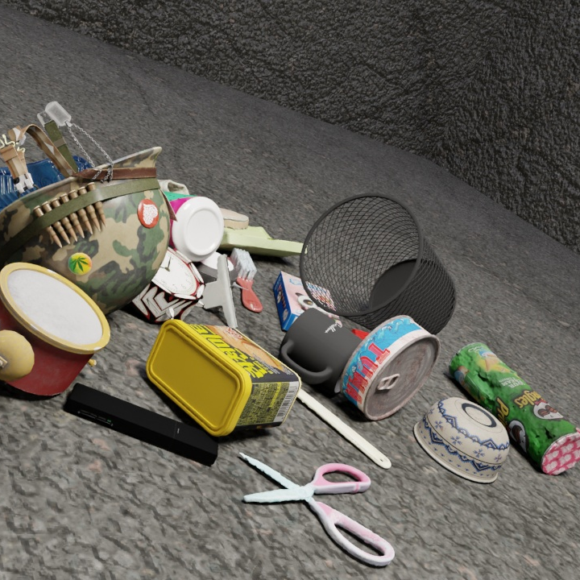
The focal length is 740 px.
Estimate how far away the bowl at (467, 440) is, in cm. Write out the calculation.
Edge pixels: (423, 415), (503, 463)
Actual size ≈ 11.7 cm
Size in the image = √((503 − 423)² + (463 − 415)²) = 93 px
Distance from the camera = focal length × actual size ÷ size in the image = 740 × 11.7 ÷ 93 = 93.1 cm
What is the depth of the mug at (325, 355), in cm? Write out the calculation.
Edge pixels: (286, 333), (346, 363)
Actual size ≈ 8.6 cm
Size in the image = √((346 − 286)² + (363 − 333)²) = 67 px
Distance from the camera = focal length × actual size ÷ size in the image = 740 × 8.6 ÷ 67 = 95.0 cm
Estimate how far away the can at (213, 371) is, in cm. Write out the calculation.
Edge pixels: (159, 329), (282, 422)
Actual size ≈ 16.2 cm
Size in the image = √((282 − 159)² + (422 − 329)²) = 154 px
Distance from the camera = focal length × actual size ÷ size in the image = 740 × 16.2 ÷ 154 = 77.8 cm
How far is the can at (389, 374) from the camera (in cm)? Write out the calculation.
Edge pixels: (421, 326), (359, 410)
Actual size ≈ 12.8 cm
Size in the image = √((421 − 359)² + (410 − 326)²) = 104 px
Distance from the camera = focal length × actual size ÷ size in the image = 740 × 12.8 ÷ 104 = 91.1 cm
